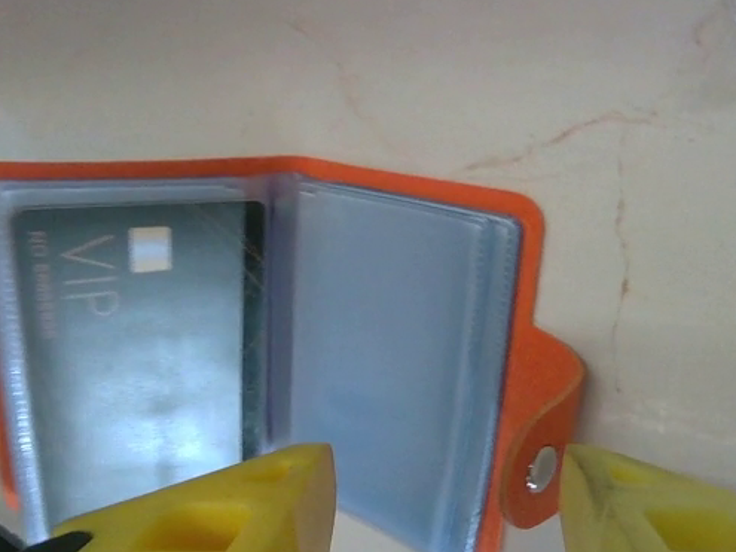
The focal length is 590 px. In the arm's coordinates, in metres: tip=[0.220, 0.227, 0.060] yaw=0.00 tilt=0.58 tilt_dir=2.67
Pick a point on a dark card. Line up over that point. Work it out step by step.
Dark card: pixel (122, 338)
Spot straight below the gripper: (552, 373)
Gap right in the picture ≈ -0.089 m
Gap up in the picture ≈ 0.006 m
Picture right, in the arm's axes = (cos(yaw), sin(yaw)) = (cos(0.00), sin(0.00)) = (1.000, 0.000)
Picture up, in the arm's axes = (-sin(yaw), cos(yaw)) = (0.000, 1.000)
Move = gap right × picture right + gap up × picture up = -0.089 × (1.000, 0.000) + 0.006 × (0.000, 1.000) = (-0.089, 0.006) m
New position = tip + move = (0.220, 0.227) + (-0.089, 0.006) = (0.131, 0.233) m
Distance to move = √((-0.089)² + 0.006²) = 0.089 m
Already lined up (within 0.02 m)? 0.089 ≥ 0.02, so no
